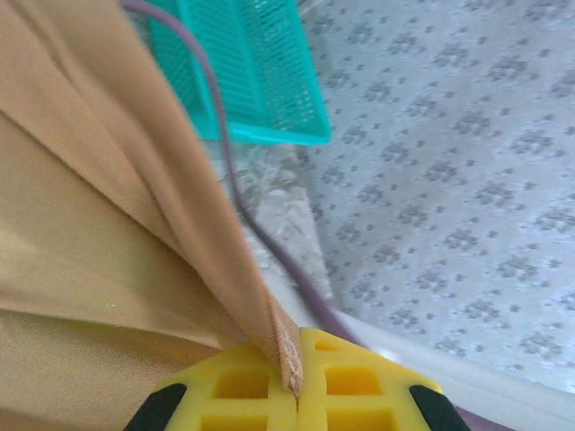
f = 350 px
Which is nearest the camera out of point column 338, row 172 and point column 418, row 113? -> point column 418, row 113
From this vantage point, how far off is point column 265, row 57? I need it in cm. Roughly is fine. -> 61
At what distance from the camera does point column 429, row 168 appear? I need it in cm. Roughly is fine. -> 59
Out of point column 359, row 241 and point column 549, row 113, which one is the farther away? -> point column 359, row 241
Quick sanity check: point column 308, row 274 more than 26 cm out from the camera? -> Yes.
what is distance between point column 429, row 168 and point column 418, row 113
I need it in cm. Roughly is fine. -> 10
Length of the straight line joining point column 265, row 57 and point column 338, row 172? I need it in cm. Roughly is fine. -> 25
